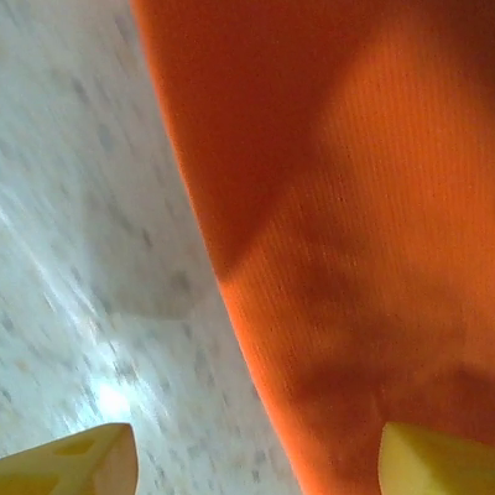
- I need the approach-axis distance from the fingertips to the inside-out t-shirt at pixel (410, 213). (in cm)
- Around 3.0 cm.
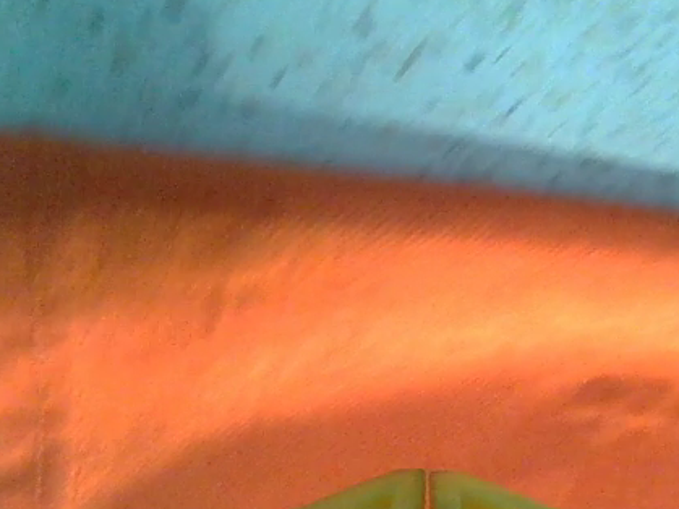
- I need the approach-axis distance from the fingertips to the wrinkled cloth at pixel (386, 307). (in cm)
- Around 5.1 cm.
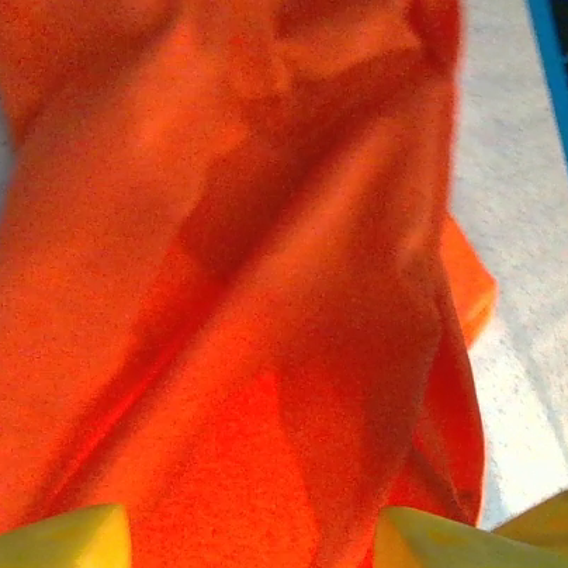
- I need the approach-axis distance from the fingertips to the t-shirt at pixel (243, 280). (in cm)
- Around 15.7 cm.
